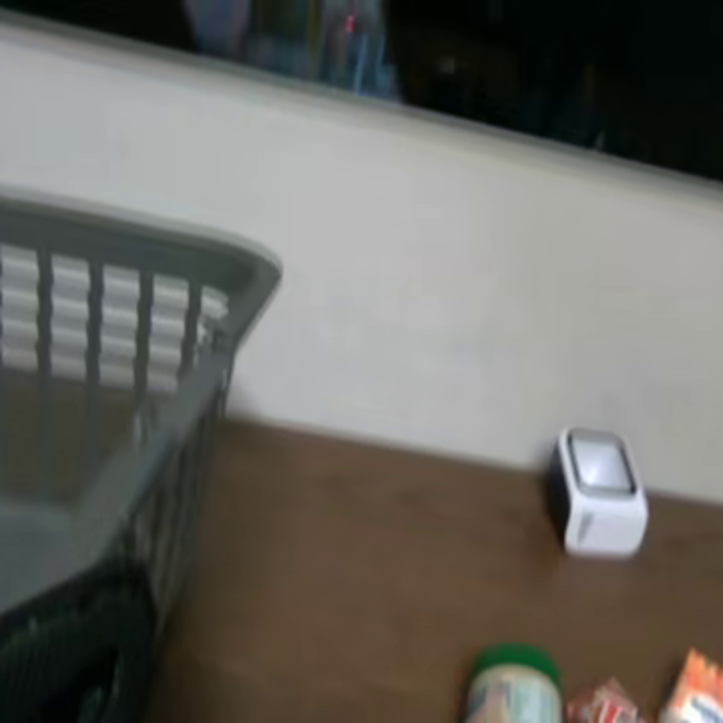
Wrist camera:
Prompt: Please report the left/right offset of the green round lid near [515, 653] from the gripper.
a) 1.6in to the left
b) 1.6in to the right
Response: b)

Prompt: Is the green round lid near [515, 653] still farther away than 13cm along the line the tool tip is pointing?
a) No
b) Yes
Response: b)

